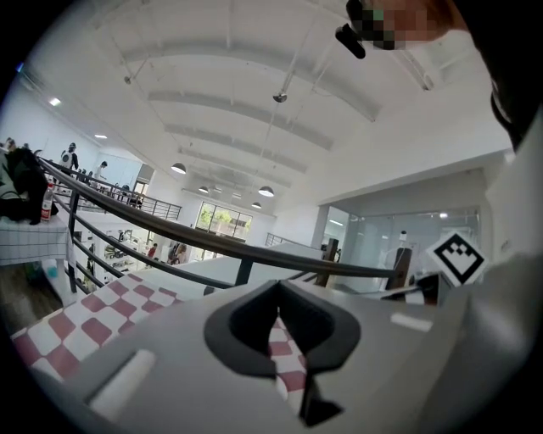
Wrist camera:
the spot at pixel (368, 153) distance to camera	1844 mm
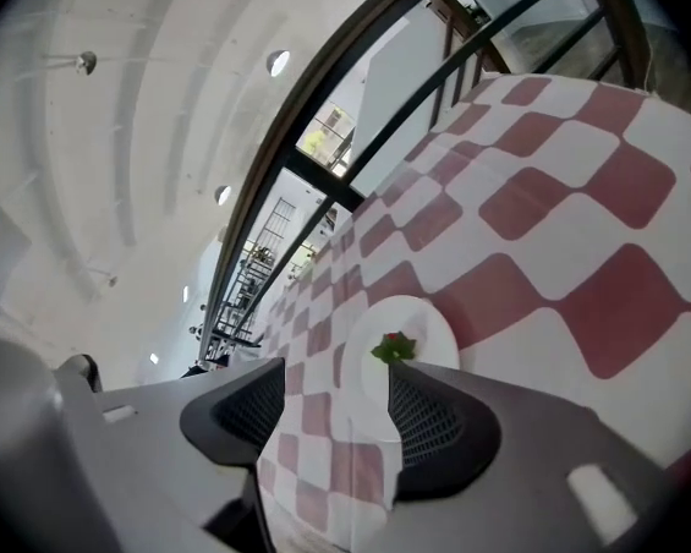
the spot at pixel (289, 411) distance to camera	305 mm
